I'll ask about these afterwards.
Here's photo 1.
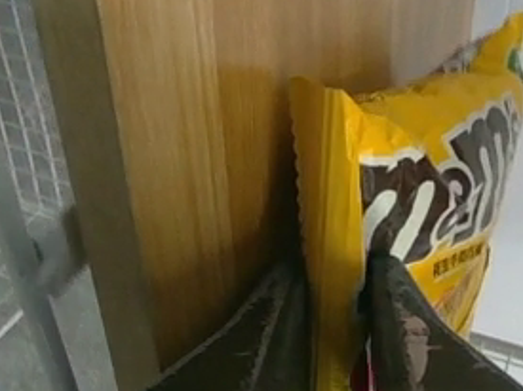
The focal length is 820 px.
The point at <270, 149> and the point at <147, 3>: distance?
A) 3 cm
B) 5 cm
B) 5 cm

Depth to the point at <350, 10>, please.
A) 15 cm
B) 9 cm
A) 15 cm

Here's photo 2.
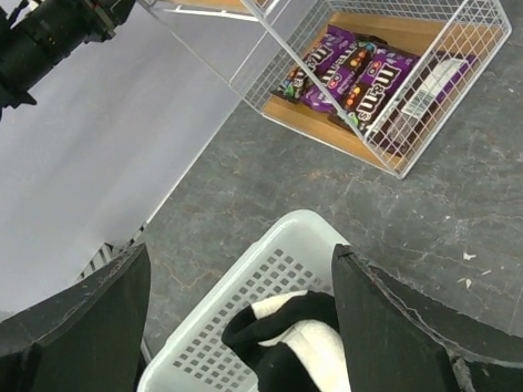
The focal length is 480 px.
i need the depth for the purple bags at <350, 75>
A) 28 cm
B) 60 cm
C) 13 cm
B) 60 cm

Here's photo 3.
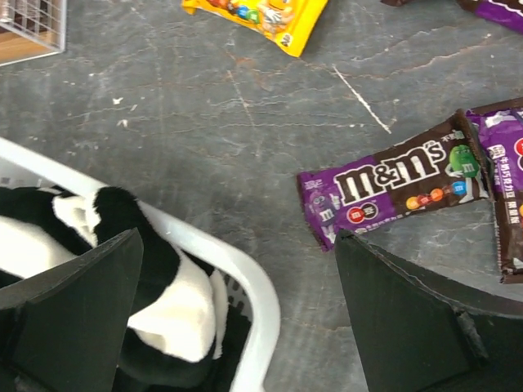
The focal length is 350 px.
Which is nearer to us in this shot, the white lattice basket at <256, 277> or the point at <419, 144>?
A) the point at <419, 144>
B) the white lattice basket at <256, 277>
B) the white lattice basket at <256, 277>

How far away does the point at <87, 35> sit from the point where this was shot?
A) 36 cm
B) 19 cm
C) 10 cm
A) 36 cm

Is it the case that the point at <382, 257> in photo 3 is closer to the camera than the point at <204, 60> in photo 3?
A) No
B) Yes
B) Yes

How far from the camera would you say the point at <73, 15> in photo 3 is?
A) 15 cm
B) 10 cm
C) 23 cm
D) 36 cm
D) 36 cm

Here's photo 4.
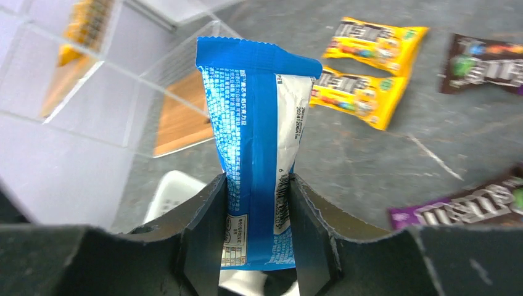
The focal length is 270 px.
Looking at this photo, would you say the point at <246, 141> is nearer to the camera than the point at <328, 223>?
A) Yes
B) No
B) No

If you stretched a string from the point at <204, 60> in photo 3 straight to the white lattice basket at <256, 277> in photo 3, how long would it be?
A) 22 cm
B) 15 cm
A) 22 cm

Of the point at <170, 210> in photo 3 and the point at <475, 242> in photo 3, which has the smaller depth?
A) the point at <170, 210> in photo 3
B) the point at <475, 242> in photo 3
B) the point at <475, 242> in photo 3

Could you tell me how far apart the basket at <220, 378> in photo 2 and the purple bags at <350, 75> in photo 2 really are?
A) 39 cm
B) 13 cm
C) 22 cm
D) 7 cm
A) 39 cm

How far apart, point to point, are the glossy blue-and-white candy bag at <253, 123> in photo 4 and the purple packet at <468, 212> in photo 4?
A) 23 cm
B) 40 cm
A) 23 cm

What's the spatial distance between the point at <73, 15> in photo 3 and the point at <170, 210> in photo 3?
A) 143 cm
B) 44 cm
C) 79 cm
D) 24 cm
D) 24 cm

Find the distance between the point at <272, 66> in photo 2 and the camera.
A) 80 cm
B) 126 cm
A) 80 cm

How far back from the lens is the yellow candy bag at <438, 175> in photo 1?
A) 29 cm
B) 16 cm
B) 16 cm

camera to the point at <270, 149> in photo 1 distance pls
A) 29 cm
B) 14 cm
B) 14 cm

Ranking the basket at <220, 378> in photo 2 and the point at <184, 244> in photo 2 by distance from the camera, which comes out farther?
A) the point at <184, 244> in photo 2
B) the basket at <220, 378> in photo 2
A) the point at <184, 244> in photo 2

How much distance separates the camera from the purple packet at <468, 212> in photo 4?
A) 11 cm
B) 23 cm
B) 23 cm

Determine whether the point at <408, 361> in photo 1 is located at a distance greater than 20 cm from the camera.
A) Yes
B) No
B) No

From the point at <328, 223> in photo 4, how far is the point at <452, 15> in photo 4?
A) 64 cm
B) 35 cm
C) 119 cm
B) 35 cm

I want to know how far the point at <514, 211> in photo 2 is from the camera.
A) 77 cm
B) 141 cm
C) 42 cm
C) 42 cm

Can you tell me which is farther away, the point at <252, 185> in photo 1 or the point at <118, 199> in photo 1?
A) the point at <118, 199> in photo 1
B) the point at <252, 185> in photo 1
B) the point at <252, 185> in photo 1

